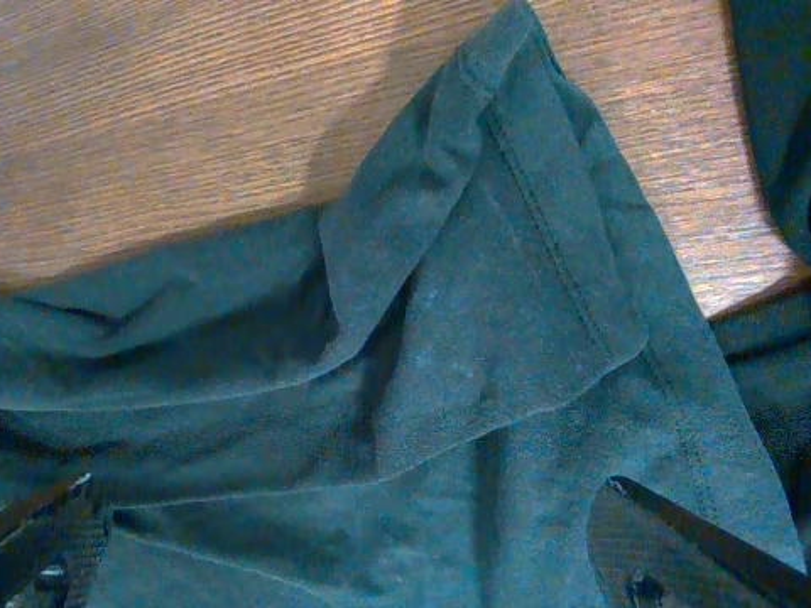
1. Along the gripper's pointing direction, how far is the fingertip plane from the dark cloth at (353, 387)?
12.4 cm in the pointing direction.
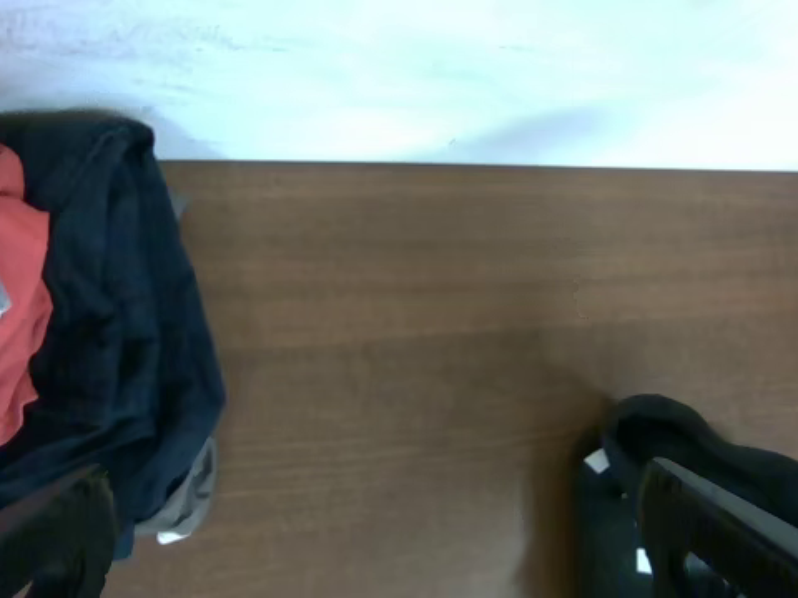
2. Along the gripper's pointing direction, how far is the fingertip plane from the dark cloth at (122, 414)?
16.5 cm in the pointing direction.
